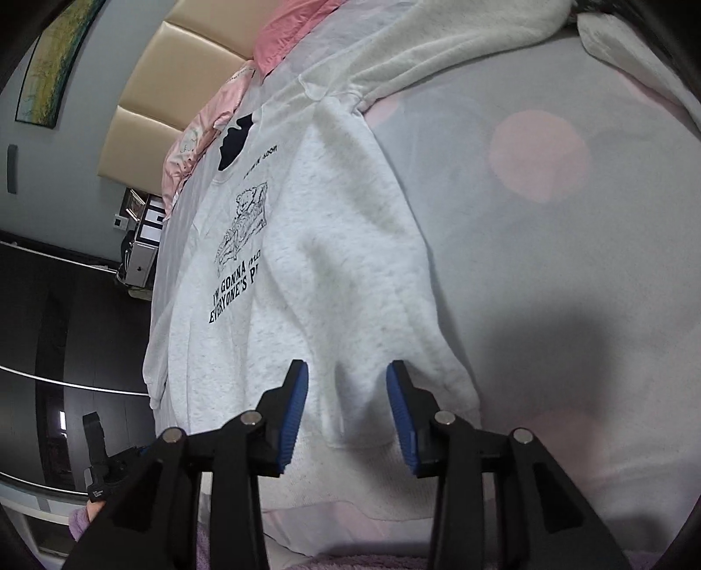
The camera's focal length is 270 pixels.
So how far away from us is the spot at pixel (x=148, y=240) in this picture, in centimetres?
111.0 centimetres
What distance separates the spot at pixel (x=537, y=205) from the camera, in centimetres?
11.5 centimetres
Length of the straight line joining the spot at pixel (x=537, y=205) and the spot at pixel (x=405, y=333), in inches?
4.1 inches
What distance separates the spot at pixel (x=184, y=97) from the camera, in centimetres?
79.2 centimetres
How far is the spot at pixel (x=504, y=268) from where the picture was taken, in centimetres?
12.5 centimetres
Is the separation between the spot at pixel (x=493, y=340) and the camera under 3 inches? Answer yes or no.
No
